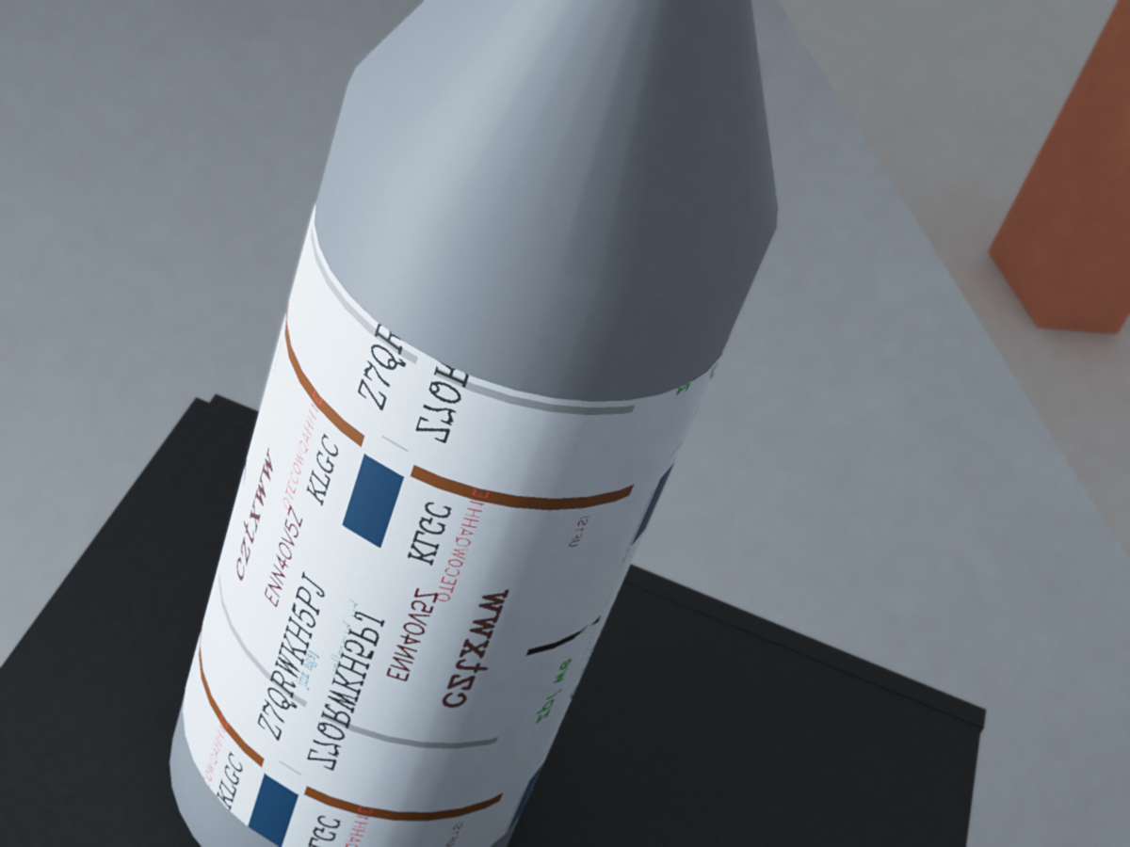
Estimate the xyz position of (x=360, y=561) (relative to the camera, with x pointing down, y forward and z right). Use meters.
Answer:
(0.022, 0.328, -0.033)

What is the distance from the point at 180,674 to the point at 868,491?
709 millimetres

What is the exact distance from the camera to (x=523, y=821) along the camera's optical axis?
41.1 cm

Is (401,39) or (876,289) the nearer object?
(401,39)

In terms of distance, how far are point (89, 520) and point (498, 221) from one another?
0.645 m

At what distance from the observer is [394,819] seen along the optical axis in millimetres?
362

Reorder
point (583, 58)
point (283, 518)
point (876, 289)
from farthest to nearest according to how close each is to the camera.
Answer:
point (876, 289) → point (283, 518) → point (583, 58)

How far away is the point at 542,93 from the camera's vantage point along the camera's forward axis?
0.285 meters

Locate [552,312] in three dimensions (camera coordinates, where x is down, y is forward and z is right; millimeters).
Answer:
(-16, 293, -2)

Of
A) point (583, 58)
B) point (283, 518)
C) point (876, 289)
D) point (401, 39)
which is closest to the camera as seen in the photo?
point (583, 58)

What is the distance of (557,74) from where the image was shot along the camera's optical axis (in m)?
0.284

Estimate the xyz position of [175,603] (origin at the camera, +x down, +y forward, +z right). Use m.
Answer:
(0.038, 0.429, -0.081)

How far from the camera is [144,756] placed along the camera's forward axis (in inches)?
15.58

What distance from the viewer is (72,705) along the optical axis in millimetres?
400

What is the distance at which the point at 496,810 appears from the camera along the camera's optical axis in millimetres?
375

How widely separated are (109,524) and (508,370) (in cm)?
16.9

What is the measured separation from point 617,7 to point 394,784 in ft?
0.476

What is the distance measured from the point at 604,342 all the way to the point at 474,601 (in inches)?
2.15

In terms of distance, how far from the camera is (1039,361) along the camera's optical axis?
2468mm

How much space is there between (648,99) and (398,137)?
37 millimetres

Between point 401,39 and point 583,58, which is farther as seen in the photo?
point 401,39

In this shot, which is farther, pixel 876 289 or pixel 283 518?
pixel 876 289

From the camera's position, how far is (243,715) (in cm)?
36.1
